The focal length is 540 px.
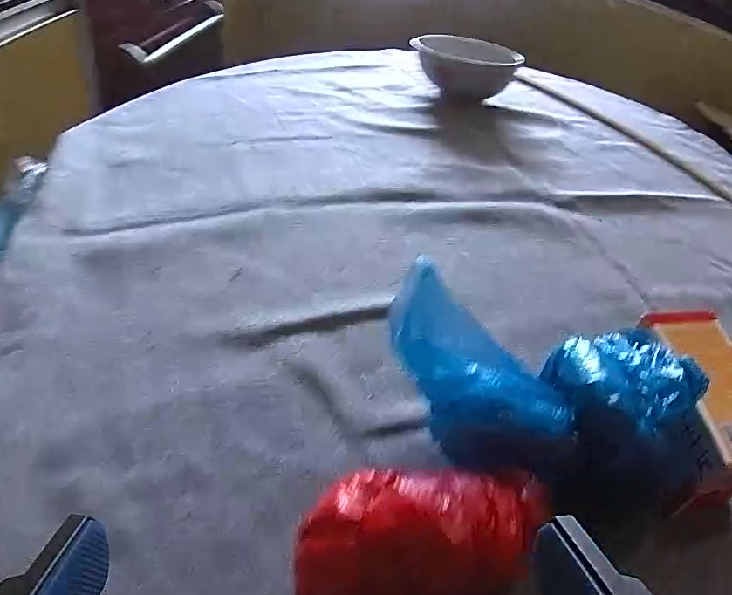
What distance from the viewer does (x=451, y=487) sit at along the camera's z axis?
0.160 metres

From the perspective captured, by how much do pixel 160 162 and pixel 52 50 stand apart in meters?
0.286

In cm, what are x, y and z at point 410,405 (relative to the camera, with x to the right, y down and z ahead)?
(2.0, 4.6, 23.0)

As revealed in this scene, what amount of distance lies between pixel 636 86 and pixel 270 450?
1644 mm

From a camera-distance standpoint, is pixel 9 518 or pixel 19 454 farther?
pixel 19 454

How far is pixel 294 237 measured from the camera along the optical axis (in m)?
0.319

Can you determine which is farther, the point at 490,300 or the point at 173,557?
the point at 490,300

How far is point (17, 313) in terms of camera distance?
0.805 feet

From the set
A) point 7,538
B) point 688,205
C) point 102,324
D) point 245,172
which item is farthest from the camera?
point 688,205

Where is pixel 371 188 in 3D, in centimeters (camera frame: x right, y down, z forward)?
(0.4, -7.7, 37.3)

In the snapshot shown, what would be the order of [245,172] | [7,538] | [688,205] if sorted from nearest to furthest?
1. [7,538]
2. [245,172]
3. [688,205]

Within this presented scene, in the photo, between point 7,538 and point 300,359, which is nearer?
point 7,538

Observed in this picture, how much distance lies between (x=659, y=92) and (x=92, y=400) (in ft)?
5.626

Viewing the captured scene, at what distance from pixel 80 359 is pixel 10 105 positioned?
0.386m

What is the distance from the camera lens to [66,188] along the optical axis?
34.9 cm

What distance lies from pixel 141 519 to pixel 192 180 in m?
0.261

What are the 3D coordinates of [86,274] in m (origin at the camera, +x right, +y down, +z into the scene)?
(-0.159, -0.017, 0.278)

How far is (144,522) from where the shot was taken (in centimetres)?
17.4

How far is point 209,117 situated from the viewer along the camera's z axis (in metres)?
0.465

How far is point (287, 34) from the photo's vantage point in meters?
1.412

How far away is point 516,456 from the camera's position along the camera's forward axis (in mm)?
174

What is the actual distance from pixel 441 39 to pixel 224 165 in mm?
322

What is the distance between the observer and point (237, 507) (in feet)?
0.604
